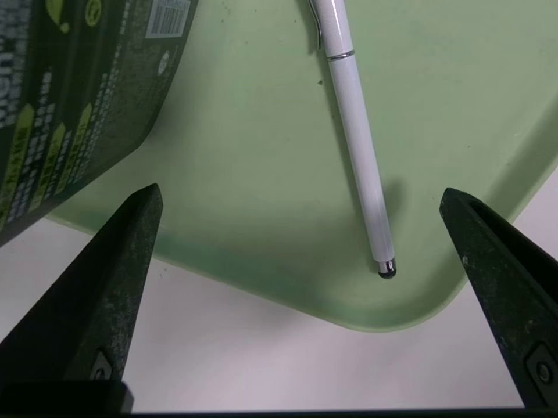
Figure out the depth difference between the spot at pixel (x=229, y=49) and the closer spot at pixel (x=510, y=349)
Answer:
1.6 inches.
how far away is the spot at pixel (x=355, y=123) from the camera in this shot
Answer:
5.3 inches.
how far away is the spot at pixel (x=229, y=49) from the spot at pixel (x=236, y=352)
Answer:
5.6 inches.
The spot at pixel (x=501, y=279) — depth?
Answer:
3.6 inches.
